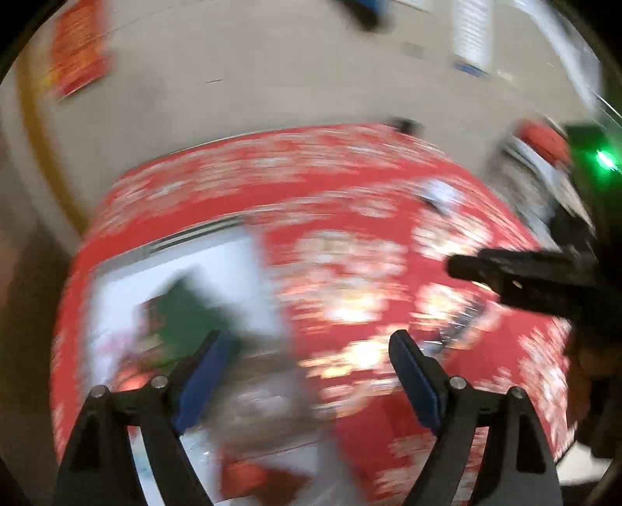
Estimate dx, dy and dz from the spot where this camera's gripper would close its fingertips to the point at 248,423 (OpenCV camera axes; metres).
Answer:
(-0.041, 0.074, 0.008)

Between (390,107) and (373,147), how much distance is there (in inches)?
10.89

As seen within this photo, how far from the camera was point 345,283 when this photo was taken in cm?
25.4

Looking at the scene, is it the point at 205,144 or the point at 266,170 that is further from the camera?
the point at 205,144

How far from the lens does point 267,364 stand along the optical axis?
6.76 inches

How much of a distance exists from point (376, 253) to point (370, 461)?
0.743 ft

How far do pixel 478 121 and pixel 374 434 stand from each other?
1.184 m

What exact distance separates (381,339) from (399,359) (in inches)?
4.91

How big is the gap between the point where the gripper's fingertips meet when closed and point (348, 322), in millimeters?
104

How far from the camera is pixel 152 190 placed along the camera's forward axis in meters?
0.371

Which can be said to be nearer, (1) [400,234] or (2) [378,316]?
(2) [378,316]

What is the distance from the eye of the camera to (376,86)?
52.0 cm

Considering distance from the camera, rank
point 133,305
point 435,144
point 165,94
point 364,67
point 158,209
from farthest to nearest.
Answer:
point 435,144, point 364,67, point 165,94, point 158,209, point 133,305

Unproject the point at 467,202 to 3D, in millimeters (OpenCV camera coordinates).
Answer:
(301, -124, 363)

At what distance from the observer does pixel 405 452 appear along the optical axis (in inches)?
5.76

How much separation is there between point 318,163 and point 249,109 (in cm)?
26.5

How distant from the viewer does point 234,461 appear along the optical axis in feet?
0.456

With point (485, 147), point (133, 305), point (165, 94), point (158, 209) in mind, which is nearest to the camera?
point (133, 305)

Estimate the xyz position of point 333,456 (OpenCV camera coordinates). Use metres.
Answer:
(0.021, 0.150, 0.147)

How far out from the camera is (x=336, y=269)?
0.867 feet

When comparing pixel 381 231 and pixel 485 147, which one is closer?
pixel 381 231

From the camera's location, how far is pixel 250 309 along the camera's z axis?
22.9 centimetres

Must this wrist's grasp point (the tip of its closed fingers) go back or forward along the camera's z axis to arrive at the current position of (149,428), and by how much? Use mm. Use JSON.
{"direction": "back", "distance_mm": 84}

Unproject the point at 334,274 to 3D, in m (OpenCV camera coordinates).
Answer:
(0.030, 0.007, 0.260)

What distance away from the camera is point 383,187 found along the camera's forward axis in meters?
0.372

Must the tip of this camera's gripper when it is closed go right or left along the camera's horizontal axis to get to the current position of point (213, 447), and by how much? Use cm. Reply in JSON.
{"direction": "left", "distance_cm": 7.6}

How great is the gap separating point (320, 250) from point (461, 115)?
0.925m
